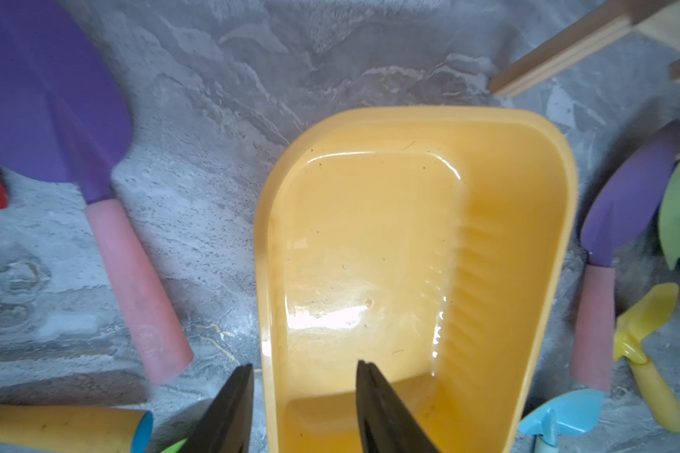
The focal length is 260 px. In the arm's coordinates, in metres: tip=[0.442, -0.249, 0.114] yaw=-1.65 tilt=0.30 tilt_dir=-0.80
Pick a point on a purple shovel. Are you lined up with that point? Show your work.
Purple shovel: at (27, 80)
Spot straight below the gripper: (279, 273)
Offset right in the image ≈ -0.121 m
Offset up in the image ≈ 0.107 m
Image right, in the arm's axes = (cos(yaw), sin(yaw)) = (cos(-1.65), sin(-1.65)) = (-0.079, -0.997)
Image up, in the arm's axes = (-sin(yaw), cos(yaw)) = (0.997, -0.079)
Move = offset right × image right + offset up × image up = -0.121 × (-0.079, -0.997) + 0.107 × (0.997, -0.079) = (0.116, 0.112) m
New position = tip + move = (0.442, -0.249) + (0.116, 0.112) = (0.558, -0.137) m
Distance to move = √(0.116² + 0.112²) = 0.161 m
Lined up (within 0.02 m)? 0.161 ≥ 0.02, so no
